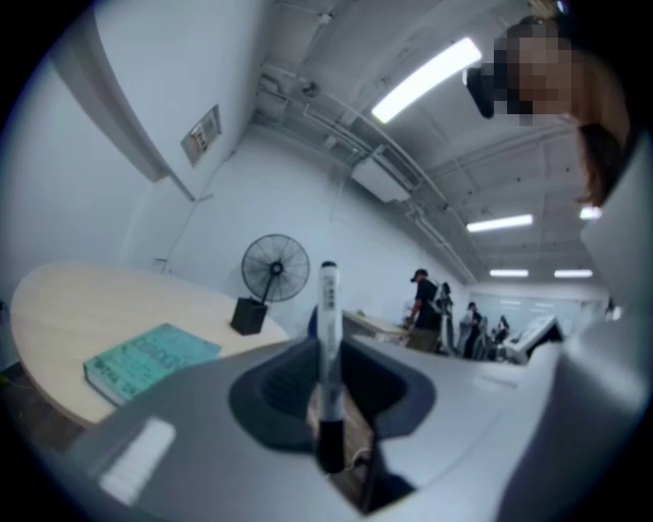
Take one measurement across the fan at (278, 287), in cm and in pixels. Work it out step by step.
Real size ≈ 62.4 cm
Edges: (244, 281), (299, 291)
Size in the image = √((299 - 244)² + (291 - 281)²) = 56 px
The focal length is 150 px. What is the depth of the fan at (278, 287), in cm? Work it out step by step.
Depth = focal length · real size / size in the image = 150 · 62.4 / 56 = 167.1 cm
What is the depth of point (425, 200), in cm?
267.5
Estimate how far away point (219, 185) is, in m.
1.640
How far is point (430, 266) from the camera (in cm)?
365.0
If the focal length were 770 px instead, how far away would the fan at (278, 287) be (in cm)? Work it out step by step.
Depth = focal length · real size / size in the image = 770 · 62.4 / 56 = 858.0 cm
